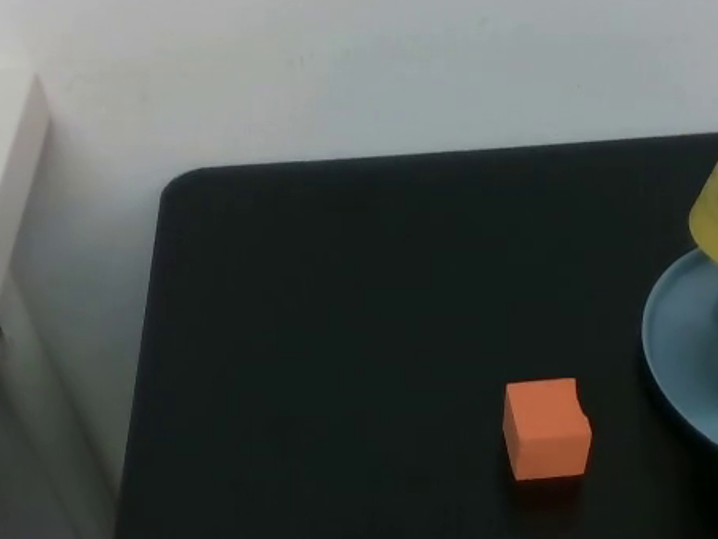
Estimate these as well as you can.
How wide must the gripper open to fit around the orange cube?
4.8cm
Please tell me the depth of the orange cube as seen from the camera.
53.2cm
